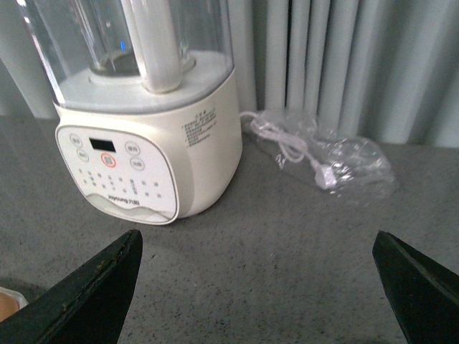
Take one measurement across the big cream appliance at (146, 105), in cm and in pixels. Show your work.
Real span ≈ 19.9 cm
Edges: (60, 115), (236, 96)
Span in pixels = √((236 - 60)² + (115 - 96)²) = 177 px
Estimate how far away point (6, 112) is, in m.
0.719
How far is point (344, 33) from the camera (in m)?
0.409
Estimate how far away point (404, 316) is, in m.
0.085
